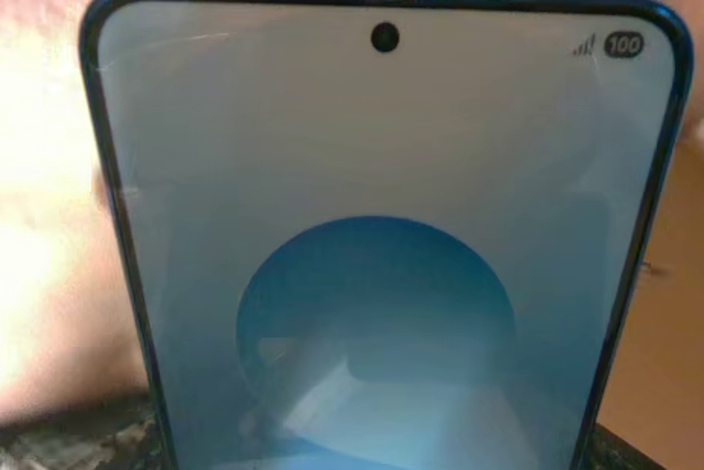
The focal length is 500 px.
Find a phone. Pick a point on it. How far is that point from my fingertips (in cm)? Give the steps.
Where the fingertips would meet: pixel (379, 446), depth ≈ 9.5 cm
Phone: pixel (385, 157), depth ≈ 6.2 cm
Forward = object depth − fingertip depth = 6.2 − 9.5 = -3.3 cm
Right of the fingertips ≈ 0.1 cm
Down from the fingertips ≈ -4.8 cm
Distance = √(forward² + right² + down²) = √((-3.3)² + 0.1² + (-4.8)²) = 5.8 cm
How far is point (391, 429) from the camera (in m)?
0.081
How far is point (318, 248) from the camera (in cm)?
6.8
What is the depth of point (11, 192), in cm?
17.6
